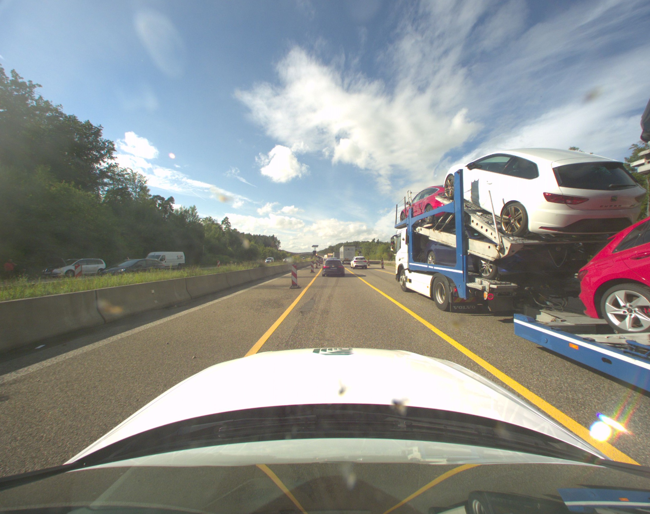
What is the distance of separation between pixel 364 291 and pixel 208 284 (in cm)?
711

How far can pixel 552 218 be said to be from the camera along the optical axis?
390cm

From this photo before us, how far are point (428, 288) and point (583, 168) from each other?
4.73 meters

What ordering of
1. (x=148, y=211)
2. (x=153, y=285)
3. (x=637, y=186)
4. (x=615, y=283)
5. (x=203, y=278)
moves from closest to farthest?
(x=615, y=283) < (x=637, y=186) < (x=153, y=285) < (x=203, y=278) < (x=148, y=211)

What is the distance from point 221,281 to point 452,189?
35.9 feet

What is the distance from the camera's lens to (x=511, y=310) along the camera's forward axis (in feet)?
18.1

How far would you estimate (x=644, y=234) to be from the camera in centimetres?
284

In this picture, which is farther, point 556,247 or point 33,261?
point 33,261

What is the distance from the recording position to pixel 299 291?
11.0 meters

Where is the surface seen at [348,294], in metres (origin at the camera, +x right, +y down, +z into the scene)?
(0.77, 1.60, 10.02)

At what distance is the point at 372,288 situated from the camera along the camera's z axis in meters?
11.8

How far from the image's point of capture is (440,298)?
6.91m

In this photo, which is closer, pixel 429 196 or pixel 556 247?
pixel 556 247

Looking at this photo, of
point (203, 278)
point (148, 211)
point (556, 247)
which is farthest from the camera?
point (148, 211)

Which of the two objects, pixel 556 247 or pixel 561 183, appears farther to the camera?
pixel 556 247

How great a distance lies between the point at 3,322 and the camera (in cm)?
420

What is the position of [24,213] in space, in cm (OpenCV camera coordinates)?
(-2588, -356, 2067)

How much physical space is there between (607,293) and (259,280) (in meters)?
17.1

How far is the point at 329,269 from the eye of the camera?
62.1ft

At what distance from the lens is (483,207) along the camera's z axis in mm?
5612

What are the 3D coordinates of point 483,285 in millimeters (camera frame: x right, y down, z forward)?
(3331, 635, 5258)

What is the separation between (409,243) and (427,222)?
103 cm

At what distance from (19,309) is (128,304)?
2.32m
